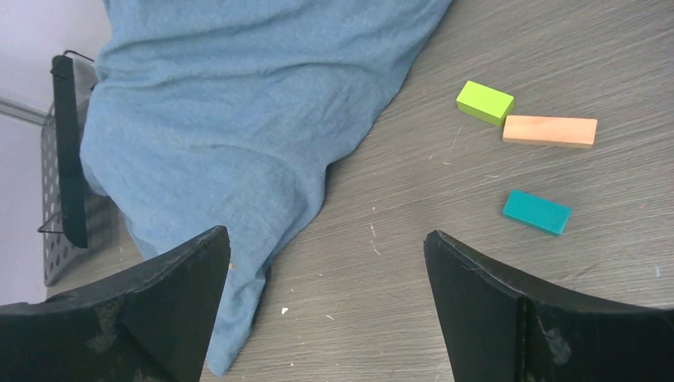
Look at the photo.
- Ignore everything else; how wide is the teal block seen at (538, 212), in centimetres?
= 2.6
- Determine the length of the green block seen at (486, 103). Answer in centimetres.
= 5.3
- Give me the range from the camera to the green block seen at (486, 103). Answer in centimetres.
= 34.5
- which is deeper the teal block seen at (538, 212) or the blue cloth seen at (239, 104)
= blue cloth
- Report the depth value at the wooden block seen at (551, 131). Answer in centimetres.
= 32.1
